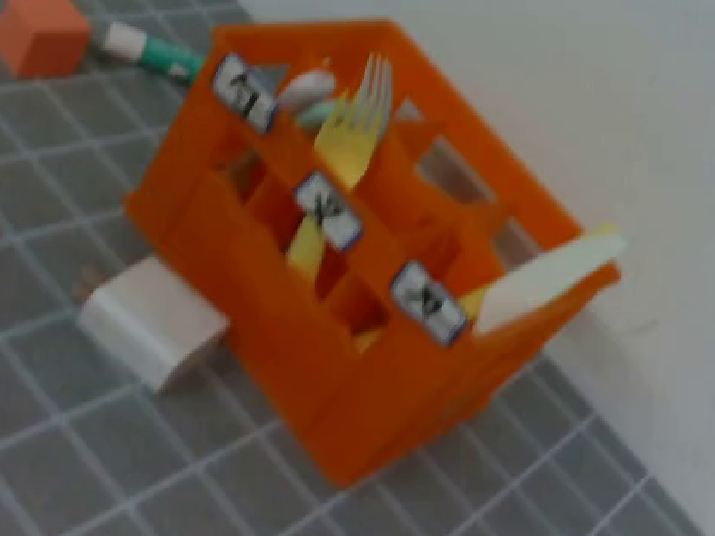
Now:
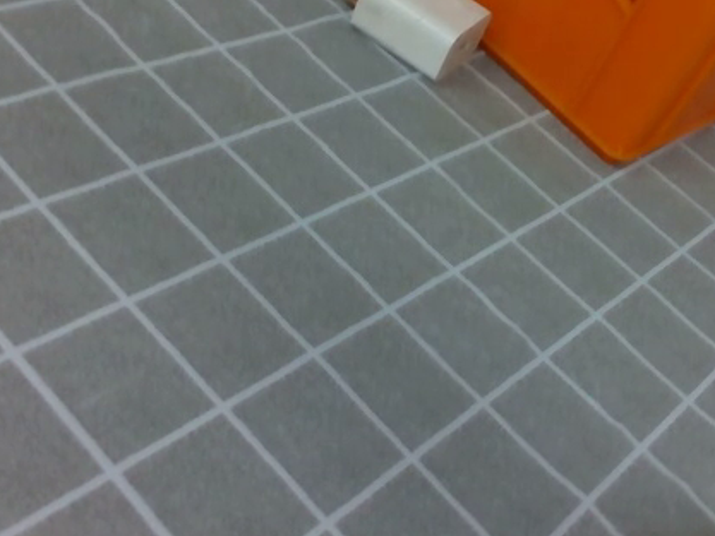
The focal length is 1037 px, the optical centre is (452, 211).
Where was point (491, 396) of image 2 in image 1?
out of view
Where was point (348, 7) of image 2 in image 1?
[77, 305]
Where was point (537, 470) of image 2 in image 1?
out of view
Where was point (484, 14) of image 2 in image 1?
[220, 326]
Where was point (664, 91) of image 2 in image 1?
[385, 433]
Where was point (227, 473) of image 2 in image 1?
out of view
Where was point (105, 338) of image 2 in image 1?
out of view
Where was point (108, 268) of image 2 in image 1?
out of view
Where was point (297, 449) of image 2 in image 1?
out of view
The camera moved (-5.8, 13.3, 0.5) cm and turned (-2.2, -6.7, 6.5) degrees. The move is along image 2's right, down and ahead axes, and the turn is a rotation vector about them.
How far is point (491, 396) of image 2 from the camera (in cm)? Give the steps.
In image 1: out of view, so can't triangulate
Depth: about 35.2 cm
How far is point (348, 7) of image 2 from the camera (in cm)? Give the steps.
In image 1: (77, 305)
Lens distortion: small
Without the rotation = (77, 305) rotated by (2.2, 6.7, -6.5) degrees = (220, 296)
Disparity in y = 296 - 7 = 289 px
Pixels from centre = 296 - 211 = 85 px
Depth = (focal length * move down - pixels from centre * move ahead) / disparity = (1037 * 13.3 - 85 * 0.5) / 289 = (13792.1 - 42.5) / 289 = 13749.6 / 289 = 47.6 cm
